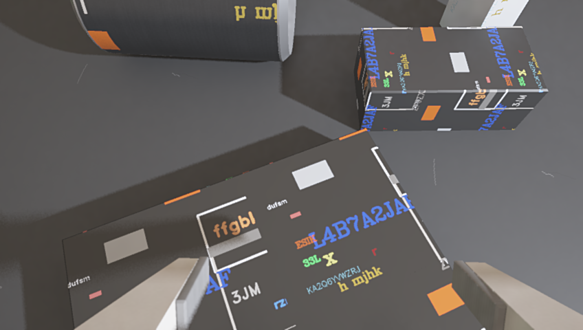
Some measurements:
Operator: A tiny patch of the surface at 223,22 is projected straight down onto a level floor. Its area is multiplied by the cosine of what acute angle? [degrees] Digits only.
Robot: 77
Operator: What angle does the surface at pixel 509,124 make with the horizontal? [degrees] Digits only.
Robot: 90
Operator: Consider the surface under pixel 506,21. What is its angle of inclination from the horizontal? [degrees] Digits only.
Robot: 90
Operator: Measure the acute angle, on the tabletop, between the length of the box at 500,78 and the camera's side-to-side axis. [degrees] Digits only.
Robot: 0
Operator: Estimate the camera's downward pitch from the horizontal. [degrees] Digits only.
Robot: 62
